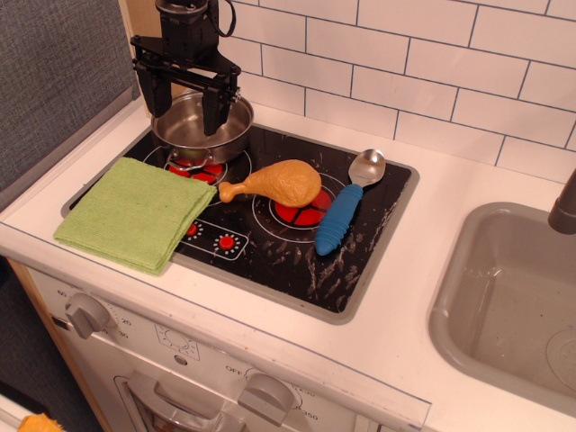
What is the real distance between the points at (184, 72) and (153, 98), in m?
0.039
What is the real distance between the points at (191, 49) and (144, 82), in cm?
6.3
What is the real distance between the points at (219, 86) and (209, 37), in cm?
4.3
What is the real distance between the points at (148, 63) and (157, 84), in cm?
2.0
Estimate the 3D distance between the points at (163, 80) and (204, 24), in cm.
7.5
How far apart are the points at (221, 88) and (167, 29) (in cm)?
6.2
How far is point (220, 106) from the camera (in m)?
0.464
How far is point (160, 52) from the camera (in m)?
0.456
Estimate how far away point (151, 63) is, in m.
0.471
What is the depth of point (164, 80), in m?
0.492
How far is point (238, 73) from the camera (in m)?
0.445
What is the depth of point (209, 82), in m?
0.463
